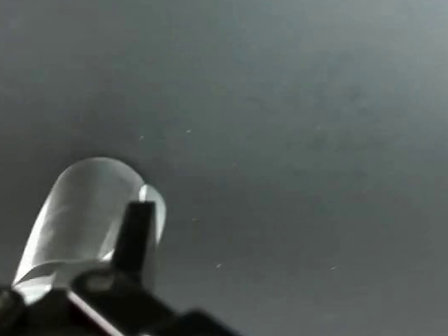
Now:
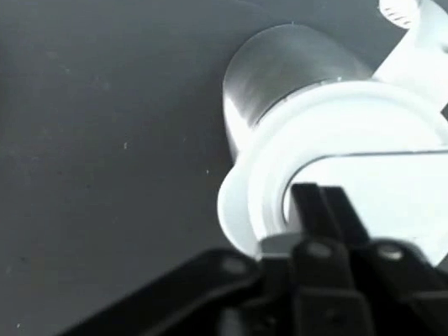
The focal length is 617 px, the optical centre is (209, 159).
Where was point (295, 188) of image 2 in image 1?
moved
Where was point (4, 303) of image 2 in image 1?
out of view
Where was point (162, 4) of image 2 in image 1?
[18, 121]
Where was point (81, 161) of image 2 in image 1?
out of view
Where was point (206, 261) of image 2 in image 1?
on the gripper
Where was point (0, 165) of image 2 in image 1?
out of view
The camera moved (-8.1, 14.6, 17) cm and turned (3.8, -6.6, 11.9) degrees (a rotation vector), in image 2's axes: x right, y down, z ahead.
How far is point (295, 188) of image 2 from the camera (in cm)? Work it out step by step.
Same point in image 1: it moved, so can't triangulate
Estimated depth: about 16.3 cm
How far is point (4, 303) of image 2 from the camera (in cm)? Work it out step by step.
Same point in image 1: out of view, so can't triangulate
Estimated depth: about 51.5 cm
